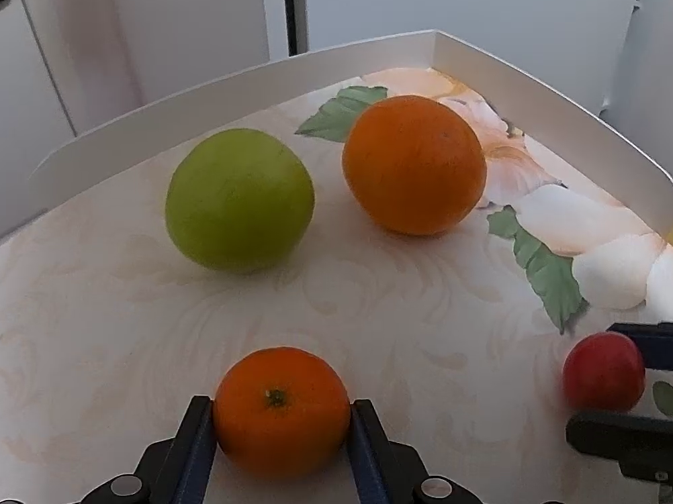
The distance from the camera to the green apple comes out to 5.2 inches.
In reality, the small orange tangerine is 1.4 inches wide.
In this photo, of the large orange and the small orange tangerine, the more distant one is the large orange.
